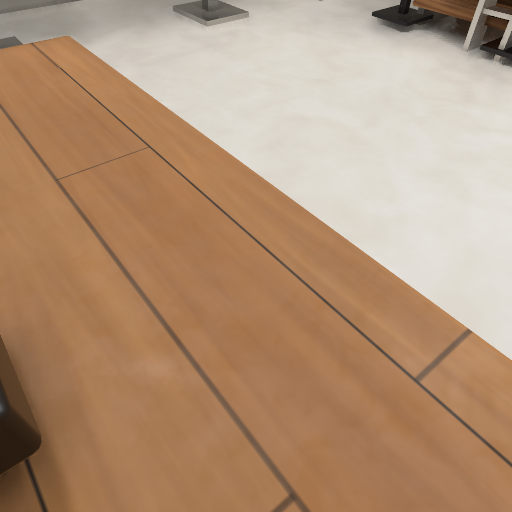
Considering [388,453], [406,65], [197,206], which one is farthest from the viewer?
[406,65]

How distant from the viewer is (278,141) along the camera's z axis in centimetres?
207.8

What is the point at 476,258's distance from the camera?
150.2cm

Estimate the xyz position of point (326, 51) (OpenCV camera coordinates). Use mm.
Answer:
(522, -1513, 2979)

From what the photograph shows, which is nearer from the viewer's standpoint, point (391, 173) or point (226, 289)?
point (226, 289)

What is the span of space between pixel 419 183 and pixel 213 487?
181.1 centimetres

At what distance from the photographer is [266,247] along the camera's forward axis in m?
0.423

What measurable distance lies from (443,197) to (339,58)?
5.348ft

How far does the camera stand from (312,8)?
3748 millimetres

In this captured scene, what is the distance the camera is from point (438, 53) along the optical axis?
296.9 centimetres

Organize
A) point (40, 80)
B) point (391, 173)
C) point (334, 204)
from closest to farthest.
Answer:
point (40, 80) → point (334, 204) → point (391, 173)

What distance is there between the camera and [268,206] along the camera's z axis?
0.471 meters

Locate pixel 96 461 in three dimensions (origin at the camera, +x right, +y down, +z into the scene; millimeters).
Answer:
(-109, 141, 276)

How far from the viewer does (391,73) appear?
270.4 cm

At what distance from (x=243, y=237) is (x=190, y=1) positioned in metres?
4.262

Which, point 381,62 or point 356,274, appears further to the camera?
point 381,62

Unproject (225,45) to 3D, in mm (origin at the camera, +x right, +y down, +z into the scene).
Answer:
(-231, -1594, 3050)

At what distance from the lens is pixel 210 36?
10.459 ft

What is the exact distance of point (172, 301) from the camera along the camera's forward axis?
37.2 centimetres

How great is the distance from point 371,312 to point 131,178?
0.333 meters

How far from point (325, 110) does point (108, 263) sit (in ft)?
7.110

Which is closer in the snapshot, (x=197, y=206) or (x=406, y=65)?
(x=197, y=206)

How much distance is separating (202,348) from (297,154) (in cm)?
177.1
